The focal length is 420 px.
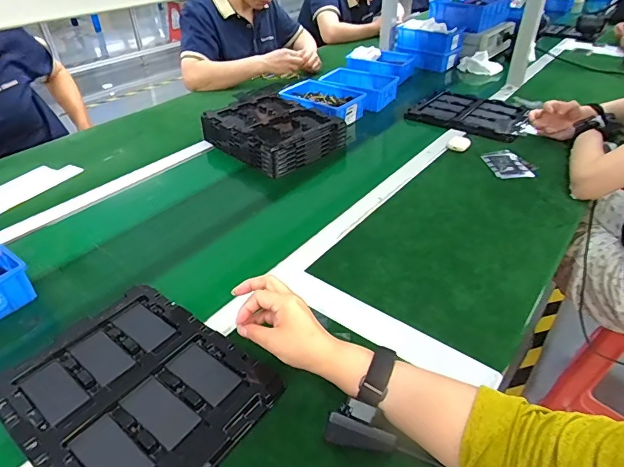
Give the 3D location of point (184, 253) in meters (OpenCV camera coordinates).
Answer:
(-0.218, 0.034, 0.722)

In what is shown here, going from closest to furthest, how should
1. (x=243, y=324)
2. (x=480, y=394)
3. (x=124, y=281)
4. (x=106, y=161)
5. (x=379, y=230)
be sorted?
(x=480, y=394)
(x=243, y=324)
(x=124, y=281)
(x=379, y=230)
(x=106, y=161)

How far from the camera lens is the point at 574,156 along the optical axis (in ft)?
2.628

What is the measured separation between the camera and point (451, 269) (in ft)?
2.122

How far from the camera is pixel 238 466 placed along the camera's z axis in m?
0.417

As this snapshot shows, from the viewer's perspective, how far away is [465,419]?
0.396m

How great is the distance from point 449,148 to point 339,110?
10.95 inches

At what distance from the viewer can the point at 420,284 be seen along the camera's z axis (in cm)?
62.2

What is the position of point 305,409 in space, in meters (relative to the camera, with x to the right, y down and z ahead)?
(-0.008, 0.195, 0.471)

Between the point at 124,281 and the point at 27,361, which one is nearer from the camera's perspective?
the point at 27,361

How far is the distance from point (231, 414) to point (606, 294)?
2.895 ft

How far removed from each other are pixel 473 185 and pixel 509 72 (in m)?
0.645

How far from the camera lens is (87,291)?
626 mm

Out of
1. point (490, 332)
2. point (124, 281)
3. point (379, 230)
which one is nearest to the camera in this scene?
point (490, 332)

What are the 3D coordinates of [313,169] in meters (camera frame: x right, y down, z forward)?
(0.003, -0.143, 0.948)

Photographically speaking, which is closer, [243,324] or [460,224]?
[243,324]

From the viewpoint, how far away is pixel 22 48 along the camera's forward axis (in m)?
1.070

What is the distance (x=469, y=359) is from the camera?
517 millimetres

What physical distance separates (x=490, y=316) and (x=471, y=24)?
1.253 meters

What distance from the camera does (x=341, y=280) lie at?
621 mm

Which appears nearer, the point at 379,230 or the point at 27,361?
the point at 27,361

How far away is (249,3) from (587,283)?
1268 mm

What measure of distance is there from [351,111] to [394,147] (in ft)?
0.636
